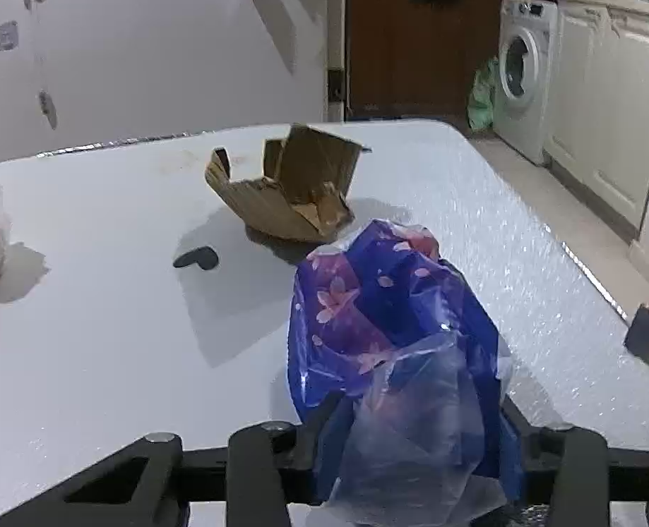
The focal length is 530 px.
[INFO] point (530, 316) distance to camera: 22.8 centimetres
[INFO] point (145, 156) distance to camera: 45.3 centimetres
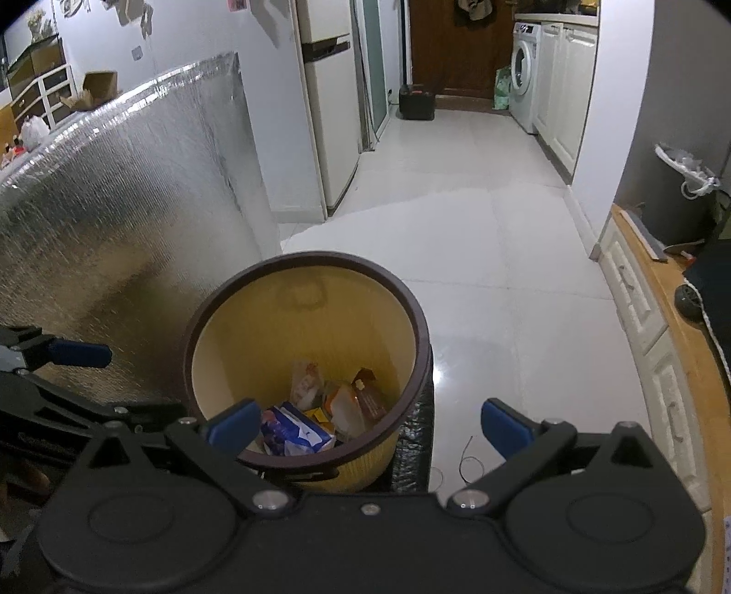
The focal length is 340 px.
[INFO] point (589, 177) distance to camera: 109.7 centimetres
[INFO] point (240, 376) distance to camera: 40.5 centimetres
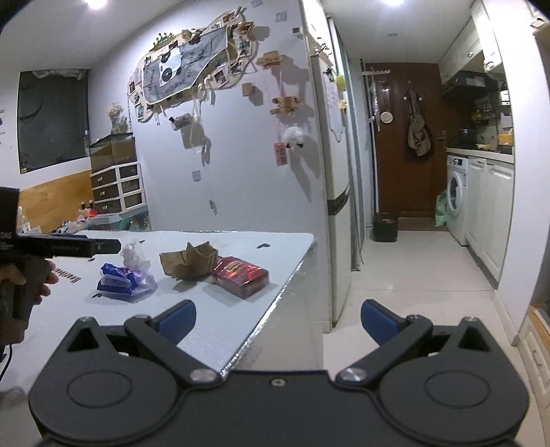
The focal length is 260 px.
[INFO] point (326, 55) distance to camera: 101.4 centimetres
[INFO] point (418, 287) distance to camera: 155.4 centimetres
